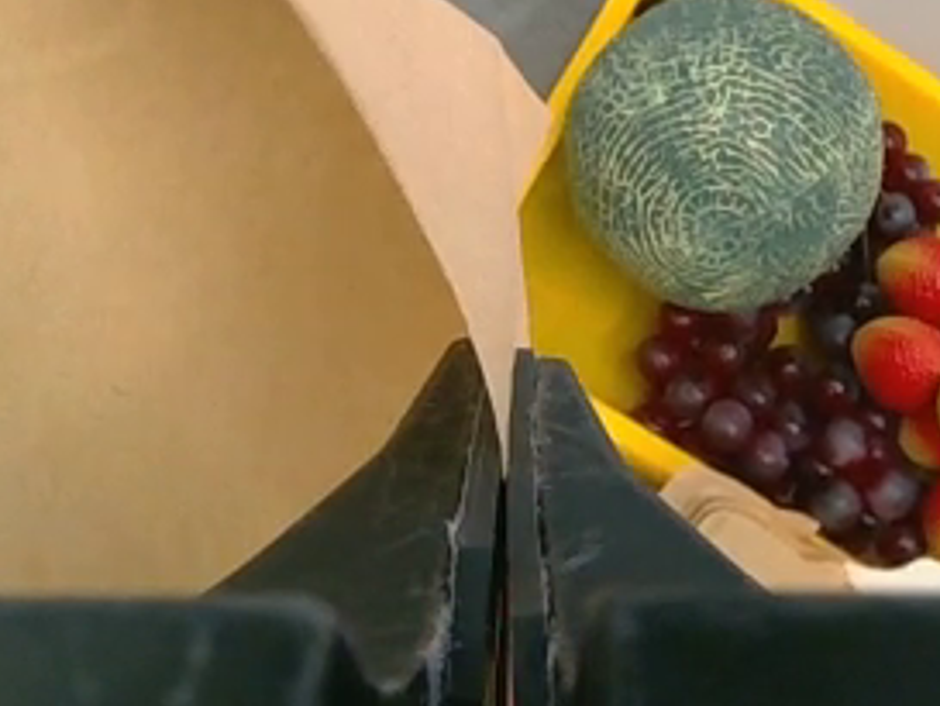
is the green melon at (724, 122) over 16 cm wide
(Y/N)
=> N
